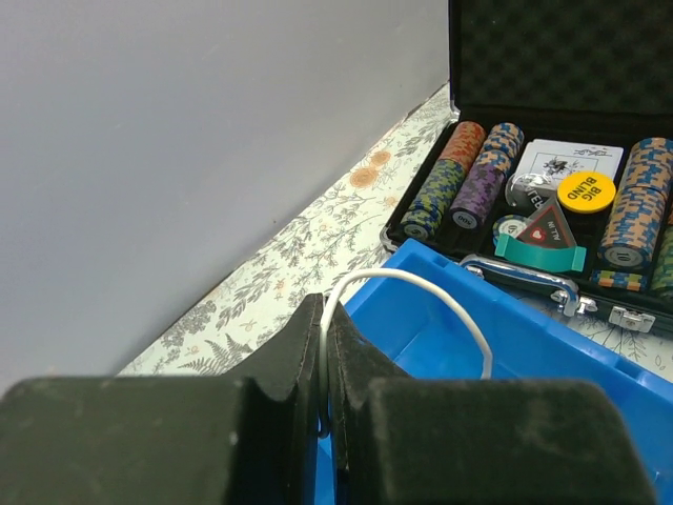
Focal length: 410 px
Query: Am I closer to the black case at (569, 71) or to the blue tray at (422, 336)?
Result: Closest is the blue tray.
